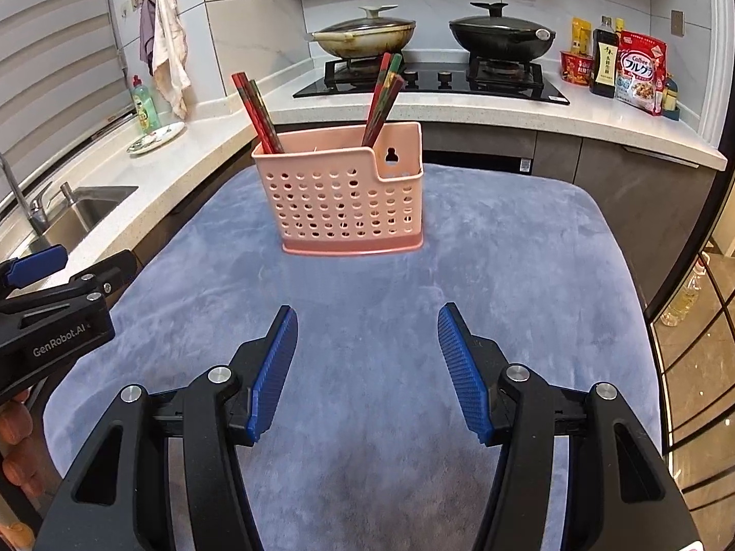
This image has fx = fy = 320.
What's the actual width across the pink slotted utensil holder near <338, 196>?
That'd be about 0.181 metres.

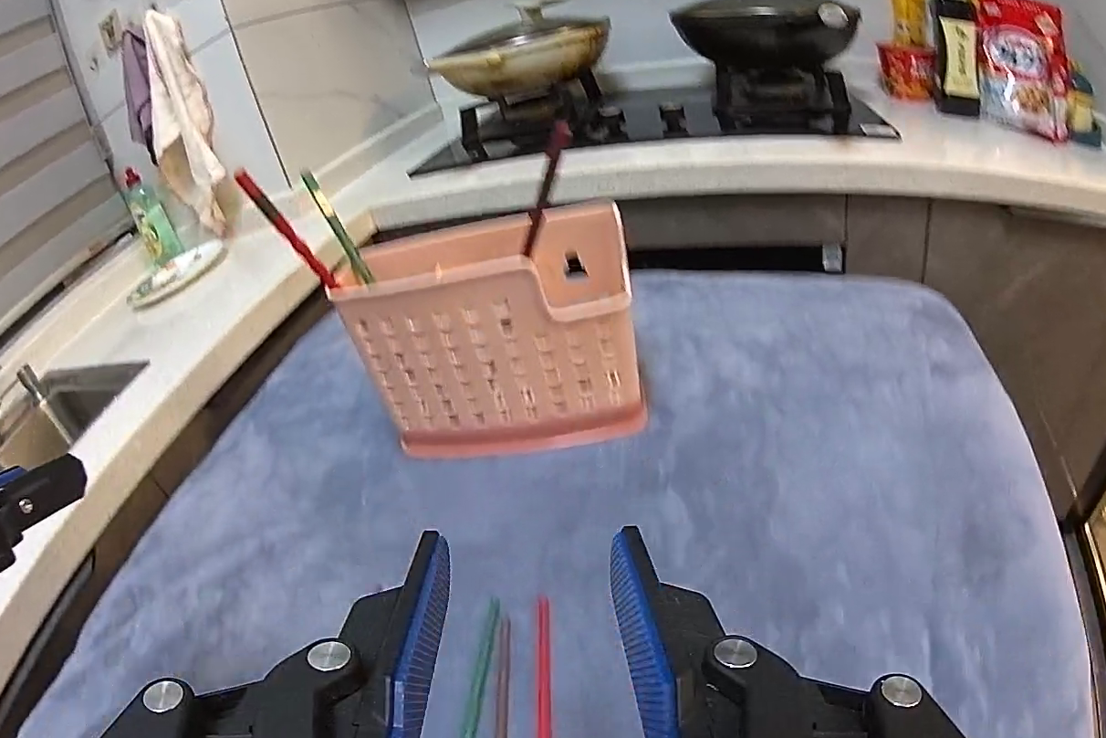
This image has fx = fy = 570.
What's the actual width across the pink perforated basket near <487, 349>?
That'd be about 0.180 metres.

